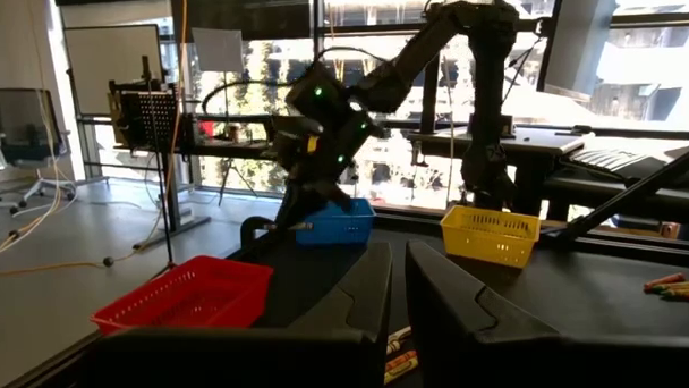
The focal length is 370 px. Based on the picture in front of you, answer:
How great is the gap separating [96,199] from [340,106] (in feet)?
13.246

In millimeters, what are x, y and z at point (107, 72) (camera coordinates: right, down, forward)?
(-2284, -1172, 3558)

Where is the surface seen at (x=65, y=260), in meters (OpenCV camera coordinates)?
(-1.910, 0.454, 2.525)

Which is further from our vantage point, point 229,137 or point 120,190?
point 120,190

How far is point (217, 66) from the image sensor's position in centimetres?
341.3

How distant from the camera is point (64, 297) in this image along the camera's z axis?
208.8cm

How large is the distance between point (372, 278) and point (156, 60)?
13.056ft

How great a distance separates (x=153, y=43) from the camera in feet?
11.139

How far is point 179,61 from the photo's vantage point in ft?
11.278

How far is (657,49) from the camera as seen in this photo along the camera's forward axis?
2533 millimetres

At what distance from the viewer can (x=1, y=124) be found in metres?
3.549

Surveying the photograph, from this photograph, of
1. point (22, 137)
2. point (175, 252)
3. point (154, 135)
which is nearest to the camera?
point (154, 135)

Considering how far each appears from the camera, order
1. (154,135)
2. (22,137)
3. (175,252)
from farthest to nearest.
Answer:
(22,137), (175,252), (154,135)

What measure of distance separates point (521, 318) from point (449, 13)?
2.093 ft

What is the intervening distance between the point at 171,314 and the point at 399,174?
2.914 m

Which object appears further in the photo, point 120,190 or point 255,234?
point 120,190

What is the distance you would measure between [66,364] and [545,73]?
96.3 centimetres

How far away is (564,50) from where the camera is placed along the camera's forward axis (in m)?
0.874

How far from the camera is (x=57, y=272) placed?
7.767ft

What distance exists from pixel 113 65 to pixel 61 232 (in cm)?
162.3

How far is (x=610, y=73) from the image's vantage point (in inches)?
104.41

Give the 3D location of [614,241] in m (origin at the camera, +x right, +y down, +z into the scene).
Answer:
(0.499, 0.087, 0.658)

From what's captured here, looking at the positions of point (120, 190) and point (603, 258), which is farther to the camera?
point (120, 190)
